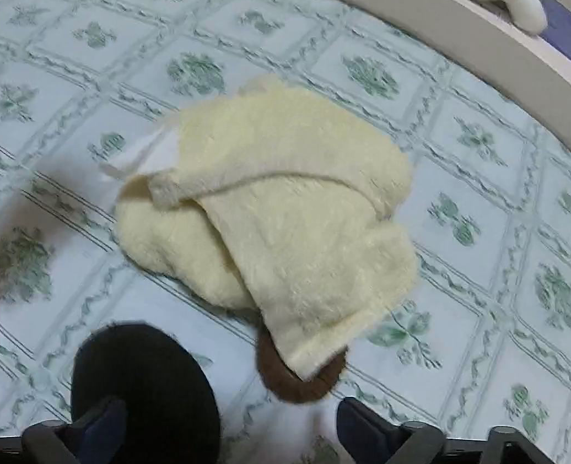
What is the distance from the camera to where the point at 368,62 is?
312 millimetres

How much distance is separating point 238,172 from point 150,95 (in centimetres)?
12.3

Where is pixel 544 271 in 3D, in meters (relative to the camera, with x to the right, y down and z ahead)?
(0.186, 0.019, 0.252)

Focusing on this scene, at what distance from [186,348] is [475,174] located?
22.9 centimetres

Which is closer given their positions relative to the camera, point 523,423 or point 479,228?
point 523,423

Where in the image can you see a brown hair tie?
[302,391]

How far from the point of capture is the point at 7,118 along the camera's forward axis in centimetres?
23.3

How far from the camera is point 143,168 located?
0.19m

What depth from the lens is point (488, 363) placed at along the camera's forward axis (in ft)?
0.70

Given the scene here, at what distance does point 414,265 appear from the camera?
0.20 meters

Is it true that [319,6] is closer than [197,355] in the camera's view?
No

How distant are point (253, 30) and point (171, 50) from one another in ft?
0.23

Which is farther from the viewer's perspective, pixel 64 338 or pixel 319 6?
pixel 319 6

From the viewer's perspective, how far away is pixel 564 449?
197 mm

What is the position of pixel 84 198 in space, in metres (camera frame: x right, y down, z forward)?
(-0.114, -0.022, 0.217)

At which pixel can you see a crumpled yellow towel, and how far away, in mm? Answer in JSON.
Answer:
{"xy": [276, 205], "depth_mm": 174}

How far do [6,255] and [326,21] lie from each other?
1.007ft

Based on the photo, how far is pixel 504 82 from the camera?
324 millimetres

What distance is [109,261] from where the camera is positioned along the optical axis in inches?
8.02
